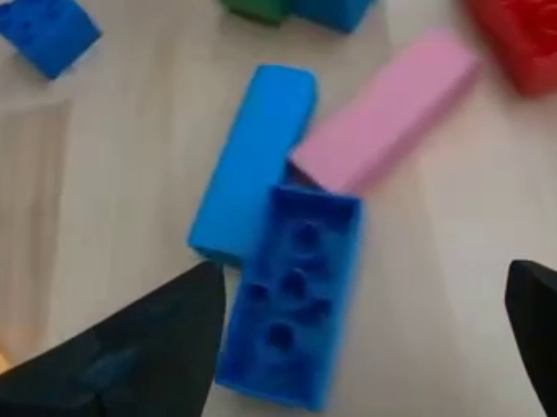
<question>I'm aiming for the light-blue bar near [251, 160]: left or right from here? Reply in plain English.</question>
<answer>Should be left.</answer>
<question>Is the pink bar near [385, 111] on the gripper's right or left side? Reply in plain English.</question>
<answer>Right, that's it.</answer>
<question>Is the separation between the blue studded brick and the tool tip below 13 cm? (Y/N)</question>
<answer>Y</answer>
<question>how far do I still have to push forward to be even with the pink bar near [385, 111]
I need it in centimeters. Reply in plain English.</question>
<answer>About 9.0 cm, forward only.</answer>
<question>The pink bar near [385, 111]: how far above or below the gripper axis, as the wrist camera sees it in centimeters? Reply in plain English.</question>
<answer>Jog 2.0 cm up.</answer>
